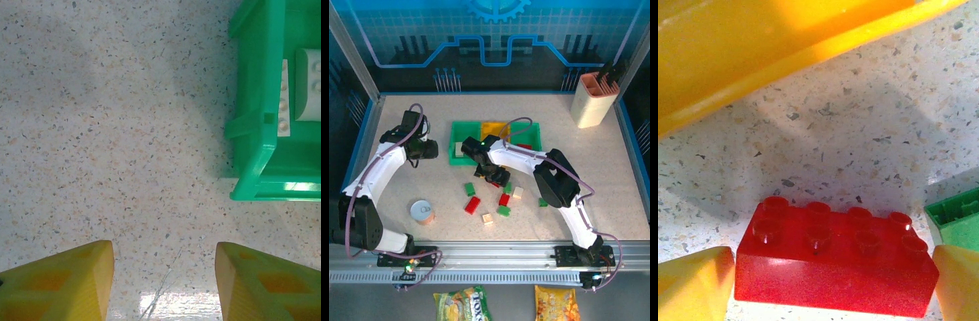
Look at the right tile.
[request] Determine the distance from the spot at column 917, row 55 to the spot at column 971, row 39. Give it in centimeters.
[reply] 1.9 centimeters.
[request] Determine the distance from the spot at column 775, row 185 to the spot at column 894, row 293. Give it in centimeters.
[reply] 5.7 centimeters.
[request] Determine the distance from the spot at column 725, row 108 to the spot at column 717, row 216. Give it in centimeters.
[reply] 4.5 centimeters.
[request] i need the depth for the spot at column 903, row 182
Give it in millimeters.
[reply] 104 millimeters.
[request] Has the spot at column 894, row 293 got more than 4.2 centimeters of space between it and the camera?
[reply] Yep.
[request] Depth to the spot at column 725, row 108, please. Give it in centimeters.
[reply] 9.5 centimeters.
